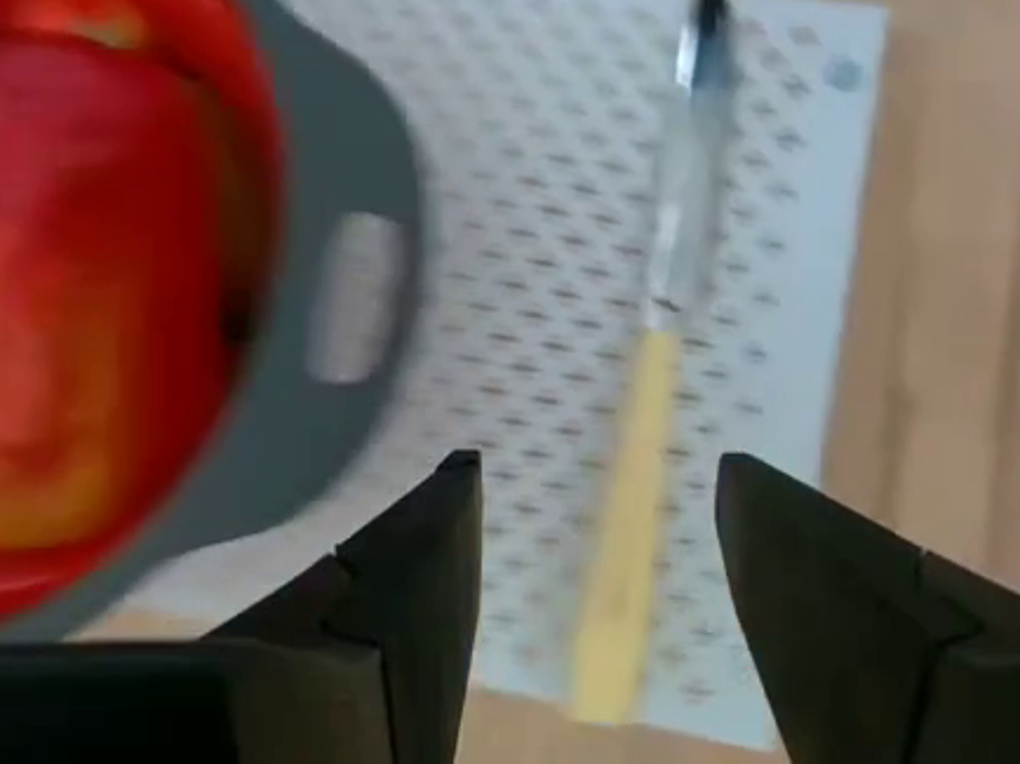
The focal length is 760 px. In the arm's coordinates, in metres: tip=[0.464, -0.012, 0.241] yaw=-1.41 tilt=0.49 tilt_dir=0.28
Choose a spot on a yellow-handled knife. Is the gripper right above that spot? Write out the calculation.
Yellow-handled knife: pixel (649, 440)
Where the gripper would land: (588, 467)
Offset right in the image ≈ 0.016 m
Offset up in the image ≈ 0.007 m
Image right, in the arm's axes = (cos(yaw), sin(yaw)) = (cos(-1.41), sin(-1.41)) = (0.160, -0.987)
Image up, in the arm's axes = (-sin(yaw), cos(yaw)) = (0.987, 0.160)
Move = offset right · image right + offset up · image up = 0.016 · (0.160, -0.987) + 0.007 · (0.987, 0.160) = (0.009, -0.015) m
New position = tip + move = (0.464, -0.012) + (0.009, -0.015) = (0.473, -0.027) m
Length of the move = √(0.009² + (-0.015)²) = 0.017 m
Lined up (within 0.02 m)? 0.017 < 0.02, so yes
